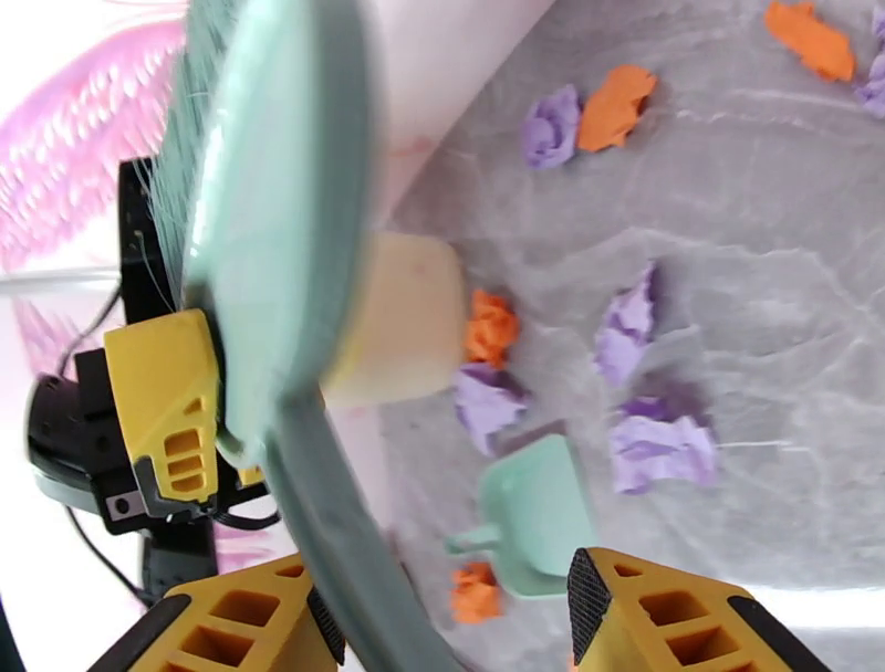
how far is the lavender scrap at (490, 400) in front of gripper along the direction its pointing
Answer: 31.4 cm
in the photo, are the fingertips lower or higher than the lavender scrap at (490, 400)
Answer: lower
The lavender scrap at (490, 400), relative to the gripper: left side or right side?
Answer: right
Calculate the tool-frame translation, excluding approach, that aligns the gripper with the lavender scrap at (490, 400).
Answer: right by 3.2 cm and down by 17.5 cm
